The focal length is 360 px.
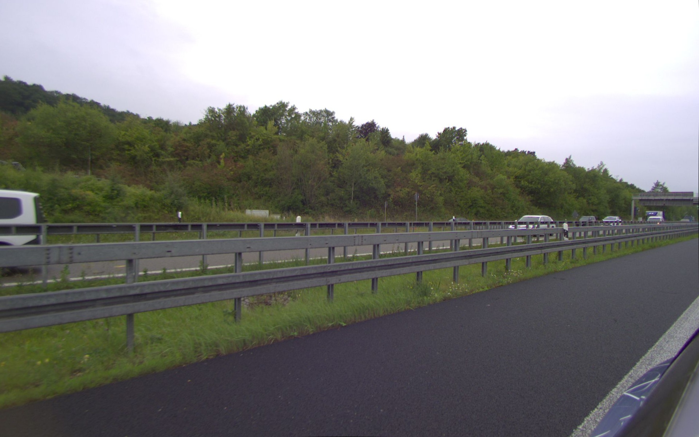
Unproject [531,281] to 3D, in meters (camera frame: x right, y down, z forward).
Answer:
(4.29, 1.48, 8.30)

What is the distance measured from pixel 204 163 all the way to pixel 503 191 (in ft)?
156

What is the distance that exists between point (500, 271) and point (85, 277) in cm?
958

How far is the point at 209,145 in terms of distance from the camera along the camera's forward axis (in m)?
49.7

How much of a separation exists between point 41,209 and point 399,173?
48102 millimetres

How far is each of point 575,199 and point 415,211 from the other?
144 feet

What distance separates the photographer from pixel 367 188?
164ft

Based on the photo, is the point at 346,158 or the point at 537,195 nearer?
the point at 346,158

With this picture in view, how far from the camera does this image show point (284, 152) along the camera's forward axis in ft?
143

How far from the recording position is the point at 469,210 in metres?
55.4

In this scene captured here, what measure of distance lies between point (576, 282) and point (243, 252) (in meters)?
7.49

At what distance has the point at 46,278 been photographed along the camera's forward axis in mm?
7312

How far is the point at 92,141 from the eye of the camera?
142 ft

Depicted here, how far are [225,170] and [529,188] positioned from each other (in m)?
56.4

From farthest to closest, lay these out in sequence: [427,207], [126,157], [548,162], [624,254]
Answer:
[548,162], [427,207], [126,157], [624,254]

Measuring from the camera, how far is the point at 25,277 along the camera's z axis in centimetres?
584

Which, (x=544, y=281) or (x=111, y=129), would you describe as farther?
(x=111, y=129)

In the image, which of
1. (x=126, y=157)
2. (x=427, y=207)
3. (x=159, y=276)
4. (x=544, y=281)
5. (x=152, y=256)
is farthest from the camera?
(x=427, y=207)

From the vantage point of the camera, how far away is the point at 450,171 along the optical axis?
57.5m

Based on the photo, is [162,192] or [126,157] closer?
[162,192]

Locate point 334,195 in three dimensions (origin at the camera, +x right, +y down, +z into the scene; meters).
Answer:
(-1.36, -2.31, 47.14)

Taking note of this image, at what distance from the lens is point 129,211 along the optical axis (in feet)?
59.1

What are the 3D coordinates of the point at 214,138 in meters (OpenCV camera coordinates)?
(-18.29, -10.22, 50.79)
